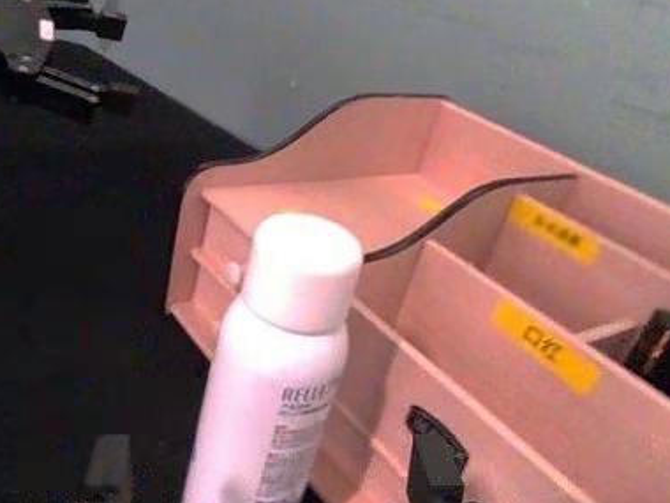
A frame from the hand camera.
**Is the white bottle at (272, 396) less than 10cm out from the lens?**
no

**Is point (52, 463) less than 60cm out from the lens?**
yes

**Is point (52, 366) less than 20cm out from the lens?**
no

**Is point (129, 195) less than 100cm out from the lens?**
yes

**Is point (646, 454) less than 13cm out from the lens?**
no

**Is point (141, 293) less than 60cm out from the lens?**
yes

